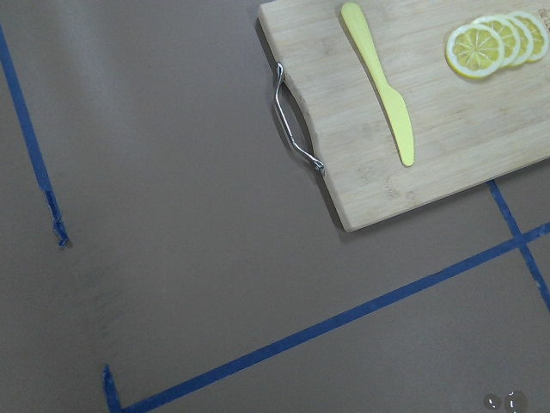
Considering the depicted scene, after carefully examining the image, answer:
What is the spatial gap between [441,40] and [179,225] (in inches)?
12.64

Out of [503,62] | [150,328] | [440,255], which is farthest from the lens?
[503,62]

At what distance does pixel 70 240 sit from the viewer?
0.341 meters

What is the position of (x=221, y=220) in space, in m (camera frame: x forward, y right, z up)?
(0.361, -0.049, -0.011)

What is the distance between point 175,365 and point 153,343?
0.085ft

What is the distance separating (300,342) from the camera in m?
0.349

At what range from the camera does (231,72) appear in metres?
0.391

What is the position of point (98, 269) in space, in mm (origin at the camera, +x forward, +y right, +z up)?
(339, -150, -52)

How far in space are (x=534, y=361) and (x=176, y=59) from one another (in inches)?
17.50

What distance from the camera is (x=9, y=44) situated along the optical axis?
0.369 m

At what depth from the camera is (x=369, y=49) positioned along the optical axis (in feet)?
1.290

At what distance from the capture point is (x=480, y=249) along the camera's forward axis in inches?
15.28

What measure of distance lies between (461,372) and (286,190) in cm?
23.0

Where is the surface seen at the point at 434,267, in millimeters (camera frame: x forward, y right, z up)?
(378, 150, -55)

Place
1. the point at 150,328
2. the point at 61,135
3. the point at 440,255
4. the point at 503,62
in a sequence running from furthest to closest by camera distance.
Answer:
the point at 503,62, the point at 440,255, the point at 61,135, the point at 150,328

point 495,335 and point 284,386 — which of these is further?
point 495,335

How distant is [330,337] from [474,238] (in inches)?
6.79

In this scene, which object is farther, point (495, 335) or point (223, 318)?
point (495, 335)

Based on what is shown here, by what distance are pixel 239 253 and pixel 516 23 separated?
374mm

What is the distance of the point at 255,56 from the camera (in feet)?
1.306

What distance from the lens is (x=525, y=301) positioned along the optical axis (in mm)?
383

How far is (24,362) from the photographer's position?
318mm

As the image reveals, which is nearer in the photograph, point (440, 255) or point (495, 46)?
point (440, 255)
